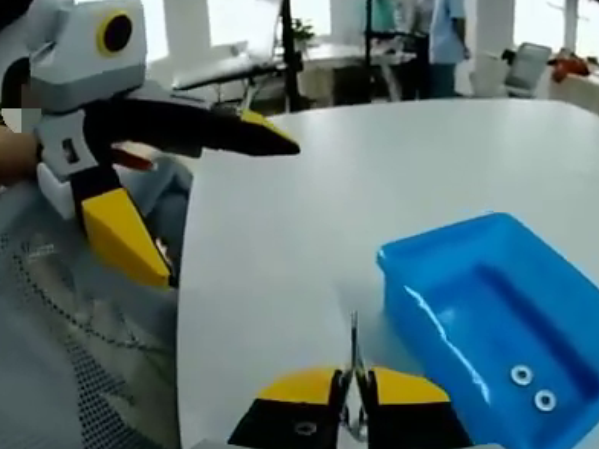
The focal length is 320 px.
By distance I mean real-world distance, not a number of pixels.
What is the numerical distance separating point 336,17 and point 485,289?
435.5 cm

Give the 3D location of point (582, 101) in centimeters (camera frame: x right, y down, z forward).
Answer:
(243.2, -108.1, 186.0)

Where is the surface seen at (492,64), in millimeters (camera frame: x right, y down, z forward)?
(1793, -1538, 2406)

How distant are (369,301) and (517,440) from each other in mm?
157

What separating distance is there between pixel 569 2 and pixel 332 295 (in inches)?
251.16

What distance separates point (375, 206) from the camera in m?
0.351

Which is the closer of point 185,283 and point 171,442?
point 171,442

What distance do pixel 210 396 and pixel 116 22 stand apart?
236 mm

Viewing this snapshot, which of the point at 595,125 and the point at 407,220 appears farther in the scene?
the point at 595,125

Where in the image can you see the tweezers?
(355, 355)

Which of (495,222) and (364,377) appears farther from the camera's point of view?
(495,222)

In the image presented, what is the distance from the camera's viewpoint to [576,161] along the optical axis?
0.406 metres

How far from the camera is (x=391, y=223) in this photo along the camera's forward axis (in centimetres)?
32.1

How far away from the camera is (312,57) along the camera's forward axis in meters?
2.022

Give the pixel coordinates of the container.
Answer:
(469, 281)

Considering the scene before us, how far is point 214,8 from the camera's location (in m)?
3.367

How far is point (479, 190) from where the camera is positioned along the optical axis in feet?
1.176

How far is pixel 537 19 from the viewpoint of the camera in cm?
319.9

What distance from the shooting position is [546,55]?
1.413 metres
